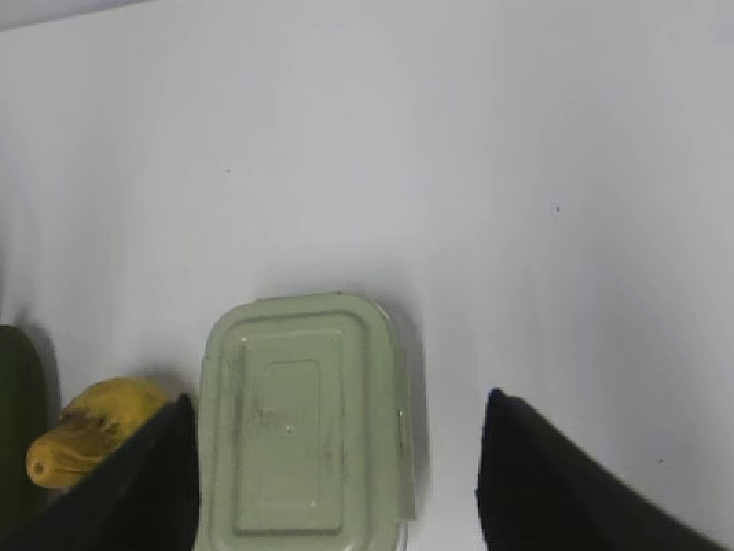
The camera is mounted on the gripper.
How far are the pincers' tips from the lunch box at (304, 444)? (in cm)
20.3 cm.

